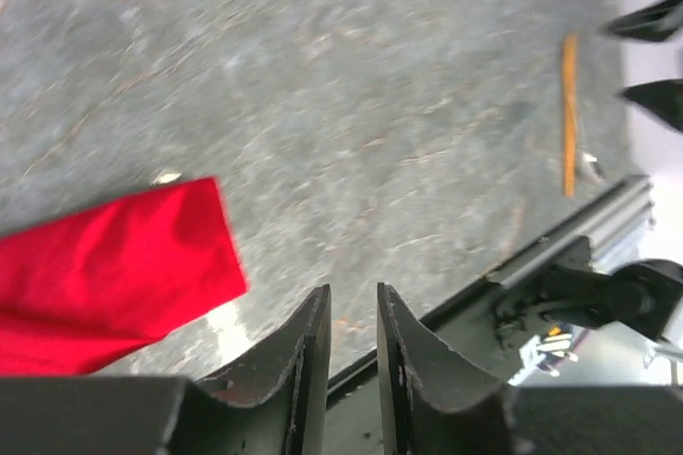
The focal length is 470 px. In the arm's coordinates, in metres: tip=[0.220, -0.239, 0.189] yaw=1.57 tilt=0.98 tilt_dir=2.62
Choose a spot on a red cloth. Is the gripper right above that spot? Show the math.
Red cloth: at (88, 287)
Spot straight below the gripper: (195, 253)
Offset right in the picture ≈ -0.056 m
Offset up in the picture ≈ -0.015 m
Picture right, in the arm's axes = (cos(yaw), sin(yaw)) = (cos(1.57), sin(1.57)) = (0.001, 1.000)
Picture up, in the arm's axes = (-sin(yaw), cos(yaw)) = (-1.000, 0.001)
Move = offset right × picture right + offset up × picture up = -0.056 × (0.001, 1.000) + (-0.015) × (-1.000, 0.001) = (0.015, -0.056) m
Goal = tip + move = (0.220, -0.239) + (0.015, -0.056) = (0.235, -0.295) m
Length of the move = √(0.015² + (-0.056)²) = 0.058 m
Lined up (within 0.02 m)? 0.058 ≥ 0.02, so no
